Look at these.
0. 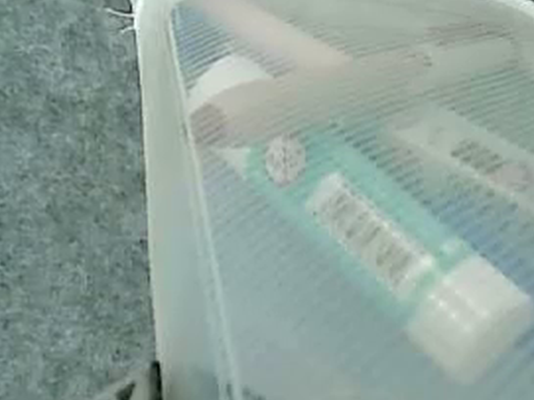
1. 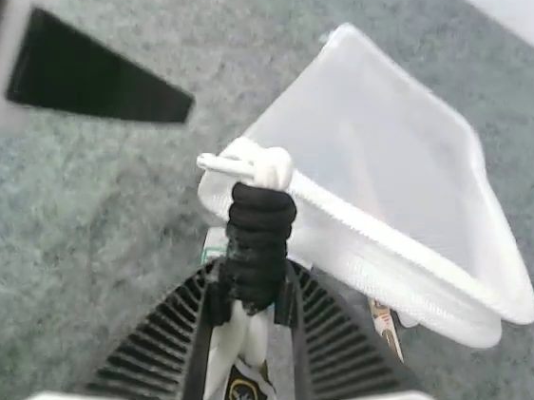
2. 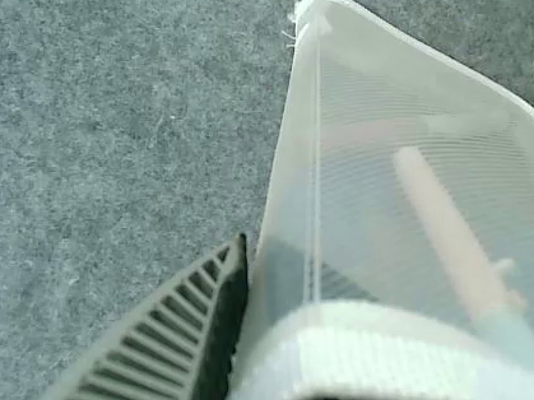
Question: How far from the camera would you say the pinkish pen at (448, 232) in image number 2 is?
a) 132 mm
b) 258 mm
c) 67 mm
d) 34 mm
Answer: b

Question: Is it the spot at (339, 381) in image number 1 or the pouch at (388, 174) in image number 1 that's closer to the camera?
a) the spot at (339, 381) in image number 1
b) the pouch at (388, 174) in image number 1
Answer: a

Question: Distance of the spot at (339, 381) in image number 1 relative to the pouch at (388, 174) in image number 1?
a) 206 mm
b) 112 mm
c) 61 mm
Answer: a

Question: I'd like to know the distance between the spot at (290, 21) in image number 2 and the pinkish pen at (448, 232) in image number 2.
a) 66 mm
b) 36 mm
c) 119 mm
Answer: c

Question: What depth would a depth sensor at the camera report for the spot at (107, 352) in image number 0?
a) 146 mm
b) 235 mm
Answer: b

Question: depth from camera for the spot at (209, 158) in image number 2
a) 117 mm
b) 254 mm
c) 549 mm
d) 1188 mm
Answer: b

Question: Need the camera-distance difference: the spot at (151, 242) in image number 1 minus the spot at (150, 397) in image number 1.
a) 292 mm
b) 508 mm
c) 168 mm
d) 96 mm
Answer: c

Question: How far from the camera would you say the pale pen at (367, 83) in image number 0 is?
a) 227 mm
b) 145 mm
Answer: a

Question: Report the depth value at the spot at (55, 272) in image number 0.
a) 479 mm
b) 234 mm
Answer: b

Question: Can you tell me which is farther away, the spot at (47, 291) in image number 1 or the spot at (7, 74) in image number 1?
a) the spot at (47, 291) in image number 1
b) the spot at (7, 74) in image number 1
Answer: a

